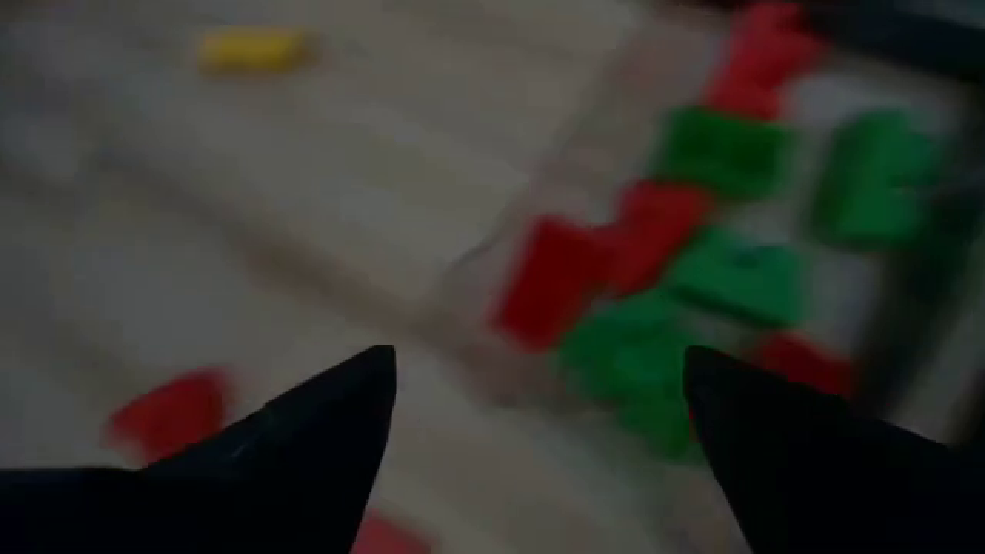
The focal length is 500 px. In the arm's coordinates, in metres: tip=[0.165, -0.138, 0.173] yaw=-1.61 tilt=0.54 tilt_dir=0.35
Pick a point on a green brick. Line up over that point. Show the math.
Green brick: pixel (741, 277)
Spot straight below the gripper: (582, 356)
Offset right in the picture: about 0.076 m
Offset up in the picture: about 0.038 m
Picture right, in the arm's axes = (cos(yaw), sin(yaw)) = (cos(-1.61), sin(-1.61)) = (-0.039, -0.999)
Picture up, in the arm's axes = (-sin(yaw), cos(yaw)) = (0.999, -0.039)
Move = offset right * picture right + offset up * picture up = 0.076 * (-0.039, -0.999) + 0.038 * (0.999, -0.039) = (0.035, -0.077) m
Goal = tip + move = (0.165, -0.138) + (0.035, -0.077) = (0.200, -0.215) m
Distance to move = sqrt(0.035^2 + (-0.077)^2) = 0.085 m
Lined up already (within 0.02 m)? 0.085 >= 0.02, so no
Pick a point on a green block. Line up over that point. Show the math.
Green block: pixel (724, 153)
Spot straight below the gripper: (582, 356)
Offset right in the picture: about 0.072 m
Offset up in the picture: about 0.102 m
Picture right, in the arm's axes = (cos(yaw), sin(yaw)) = (cos(-1.61), sin(-1.61)) = (-0.039, -0.999)
Picture up, in the arm's axes = (-sin(yaw), cos(yaw)) = (0.999, -0.039)
Move = offset right * picture right + offset up * picture up = 0.072 * (-0.039, -0.999) + 0.102 * (0.999, -0.039) = (0.099, -0.076) m
Goal = tip + move = (0.165, -0.138) + (0.099, -0.076) = (0.264, -0.214) m
Distance to move = sqrt(0.099^2 + (-0.076)^2) = 0.125 m
Lined up already (within 0.02 m)? 0.125 >= 0.02, so no
